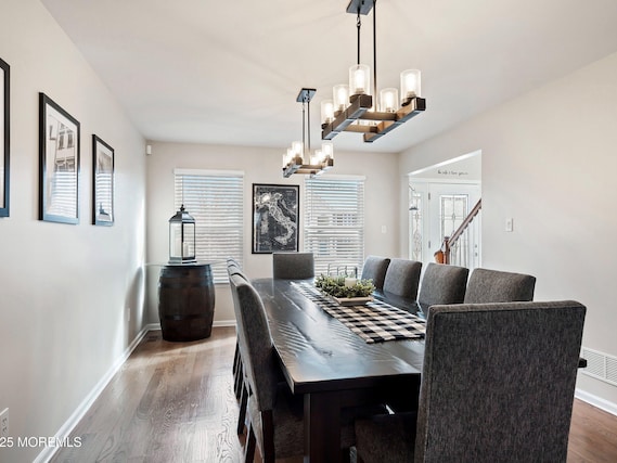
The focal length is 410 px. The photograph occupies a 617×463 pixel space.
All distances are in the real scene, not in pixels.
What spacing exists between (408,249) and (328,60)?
3.51 metres

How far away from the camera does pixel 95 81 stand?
299 cm

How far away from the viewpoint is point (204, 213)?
17.1 ft

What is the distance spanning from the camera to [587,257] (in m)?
2.81

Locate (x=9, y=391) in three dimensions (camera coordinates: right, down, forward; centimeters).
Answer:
(-128, 68, 178)

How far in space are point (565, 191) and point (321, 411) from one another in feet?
8.79

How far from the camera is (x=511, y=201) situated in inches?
140

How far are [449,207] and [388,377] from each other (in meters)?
5.73

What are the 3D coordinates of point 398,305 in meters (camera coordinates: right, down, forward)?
(0.54, 0.44, 2.43)

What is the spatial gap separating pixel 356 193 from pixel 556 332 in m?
4.61

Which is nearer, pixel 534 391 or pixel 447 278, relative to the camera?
pixel 534 391

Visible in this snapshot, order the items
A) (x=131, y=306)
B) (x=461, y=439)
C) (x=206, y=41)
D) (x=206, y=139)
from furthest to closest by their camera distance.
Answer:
1. (x=206, y=139)
2. (x=131, y=306)
3. (x=206, y=41)
4. (x=461, y=439)

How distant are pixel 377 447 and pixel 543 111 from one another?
9.73 feet

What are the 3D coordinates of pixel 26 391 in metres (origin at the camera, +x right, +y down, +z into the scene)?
(-1.31, 0.75, 1.94)

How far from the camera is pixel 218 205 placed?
5261mm

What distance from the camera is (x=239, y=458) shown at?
7.01ft

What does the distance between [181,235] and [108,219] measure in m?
1.63

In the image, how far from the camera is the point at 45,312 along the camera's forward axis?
2.12 m

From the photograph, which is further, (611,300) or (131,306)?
(131,306)

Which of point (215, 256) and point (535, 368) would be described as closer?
point (535, 368)

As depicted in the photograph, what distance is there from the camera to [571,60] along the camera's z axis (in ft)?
8.83

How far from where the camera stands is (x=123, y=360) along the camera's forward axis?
374 centimetres

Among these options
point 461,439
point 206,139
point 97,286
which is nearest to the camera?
point 461,439
